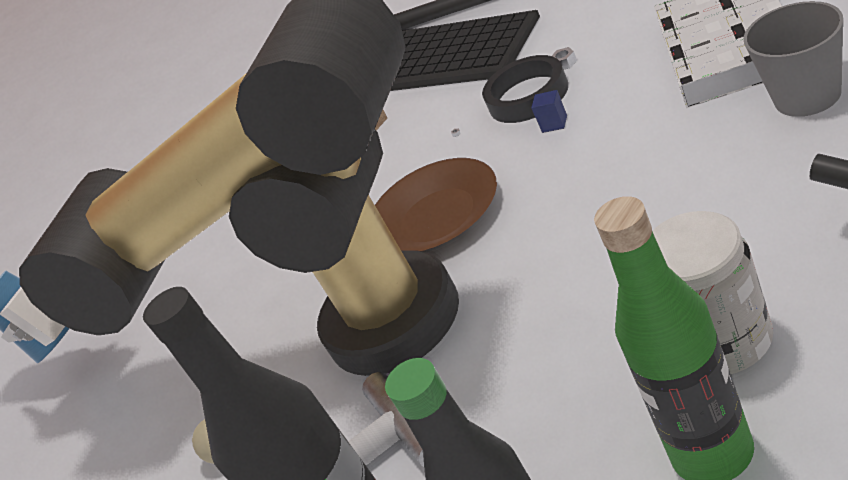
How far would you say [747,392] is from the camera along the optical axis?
742mm

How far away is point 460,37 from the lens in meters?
1.314

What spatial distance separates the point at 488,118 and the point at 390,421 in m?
0.457

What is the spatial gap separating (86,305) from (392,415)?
0.288 meters

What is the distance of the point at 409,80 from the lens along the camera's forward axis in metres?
1.292

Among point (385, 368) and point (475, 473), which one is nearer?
point (475, 473)

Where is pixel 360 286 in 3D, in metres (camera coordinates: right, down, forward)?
(-0.056, 0.041, 0.886)

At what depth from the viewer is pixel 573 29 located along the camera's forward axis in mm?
1244

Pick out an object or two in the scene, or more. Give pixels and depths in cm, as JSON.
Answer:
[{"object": "cup", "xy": [805, 70], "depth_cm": 90.2}]

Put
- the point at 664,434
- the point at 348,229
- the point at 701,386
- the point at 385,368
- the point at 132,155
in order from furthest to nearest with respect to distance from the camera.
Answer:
the point at 132,155
the point at 385,368
the point at 348,229
the point at 664,434
the point at 701,386

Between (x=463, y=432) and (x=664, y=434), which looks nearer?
(x=463, y=432)

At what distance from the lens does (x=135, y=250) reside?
86.0 centimetres

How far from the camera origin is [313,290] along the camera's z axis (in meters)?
1.061

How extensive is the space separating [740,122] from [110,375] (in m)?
0.712

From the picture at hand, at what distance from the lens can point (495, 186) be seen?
1.029m

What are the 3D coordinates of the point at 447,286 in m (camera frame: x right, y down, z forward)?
(0.022, 0.043, 0.925)

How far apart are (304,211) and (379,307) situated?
0.139m

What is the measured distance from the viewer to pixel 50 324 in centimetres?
98.2
